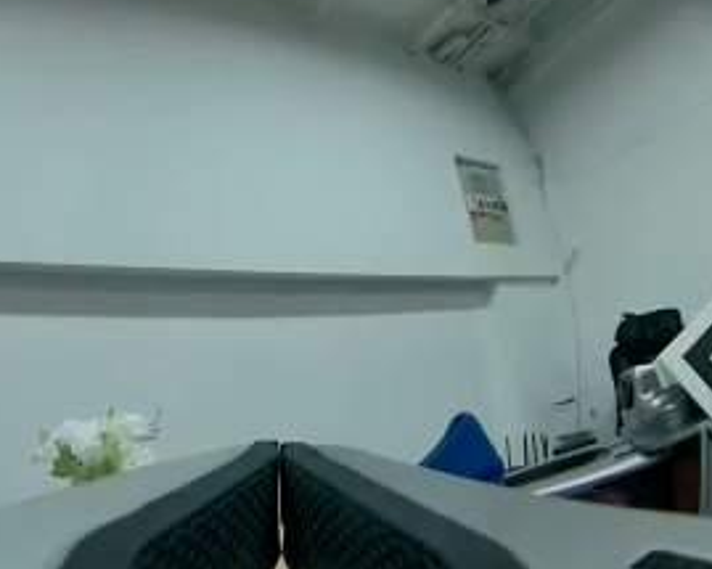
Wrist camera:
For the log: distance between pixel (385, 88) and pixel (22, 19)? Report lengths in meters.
1.896 meters.
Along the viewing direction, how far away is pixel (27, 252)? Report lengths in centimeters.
102.6 centimeters.
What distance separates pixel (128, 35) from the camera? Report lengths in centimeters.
136.8 centimeters.
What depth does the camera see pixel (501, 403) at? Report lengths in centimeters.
218.3 centimeters.
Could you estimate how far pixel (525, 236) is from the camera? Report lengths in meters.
2.507 meters.
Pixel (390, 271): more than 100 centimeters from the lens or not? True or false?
True.
